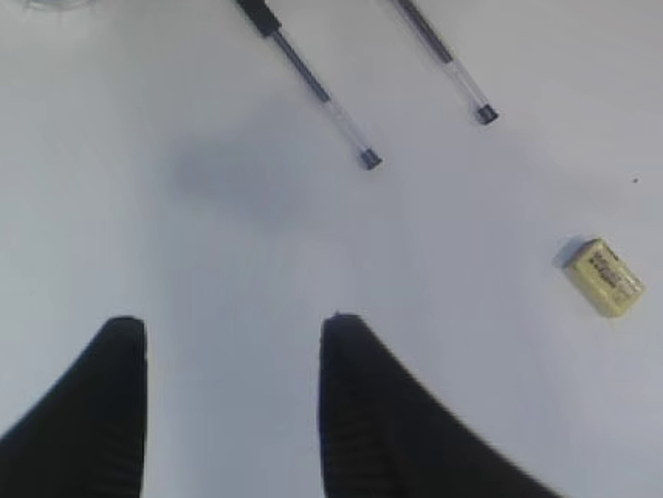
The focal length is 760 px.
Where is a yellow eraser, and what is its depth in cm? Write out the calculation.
Location: (608, 276)
Edges: (579, 252), (630, 307)
Size in pixels = √((630 - 579)² + (307 - 252)²) = 75 px
True size ≈ 3.4 cm
Depth = focal length × true size / size in pixels = 760 × 3.4 / 75 = 34.5 cm
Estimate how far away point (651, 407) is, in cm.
36.6
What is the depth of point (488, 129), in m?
0.386
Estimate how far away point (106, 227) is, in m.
0.340
